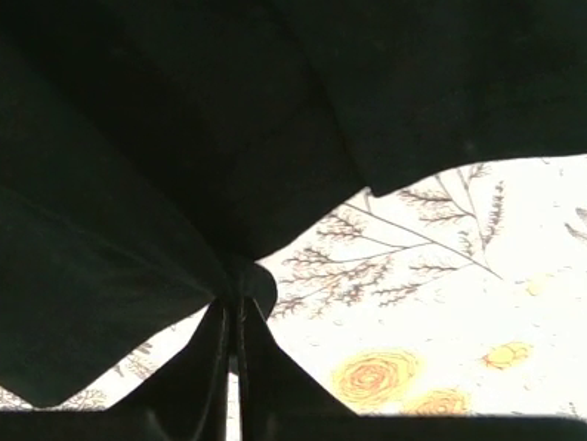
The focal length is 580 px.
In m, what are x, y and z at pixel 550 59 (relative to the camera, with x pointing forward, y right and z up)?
(0.132, 0.056, 0.035)

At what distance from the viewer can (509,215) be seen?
190 mm

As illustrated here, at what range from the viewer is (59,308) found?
0.173 metres

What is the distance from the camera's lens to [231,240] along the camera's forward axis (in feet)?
0.567

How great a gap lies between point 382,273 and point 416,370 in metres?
0.060

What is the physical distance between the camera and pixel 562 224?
0.197 metres

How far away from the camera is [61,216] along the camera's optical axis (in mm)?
148

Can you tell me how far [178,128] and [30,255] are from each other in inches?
2.30

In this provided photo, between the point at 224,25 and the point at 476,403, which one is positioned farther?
the point at 476,403

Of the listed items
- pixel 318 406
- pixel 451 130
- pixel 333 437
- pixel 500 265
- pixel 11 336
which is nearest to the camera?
pixel 333 437

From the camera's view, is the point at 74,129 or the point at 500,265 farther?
the point at 500,265

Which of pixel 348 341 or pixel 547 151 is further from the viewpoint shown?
pixel 348 341

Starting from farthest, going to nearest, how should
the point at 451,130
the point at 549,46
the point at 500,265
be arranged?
1. the point at 500,265
2. the point at 451,130
3. the point at 549,46

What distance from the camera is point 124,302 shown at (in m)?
0.176

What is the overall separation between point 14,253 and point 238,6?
93mm

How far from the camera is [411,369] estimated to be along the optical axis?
232 millimetres

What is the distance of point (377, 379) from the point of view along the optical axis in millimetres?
232

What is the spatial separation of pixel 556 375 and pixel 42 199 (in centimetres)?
21.9

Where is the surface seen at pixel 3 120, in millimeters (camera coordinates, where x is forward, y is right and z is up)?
(128, -67, 23)

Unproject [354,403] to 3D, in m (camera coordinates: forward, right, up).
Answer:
(0.240, 0.024, -0.075)

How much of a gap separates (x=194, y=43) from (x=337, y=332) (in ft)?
0.385

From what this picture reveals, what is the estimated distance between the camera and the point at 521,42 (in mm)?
134

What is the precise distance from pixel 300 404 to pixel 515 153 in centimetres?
9.4
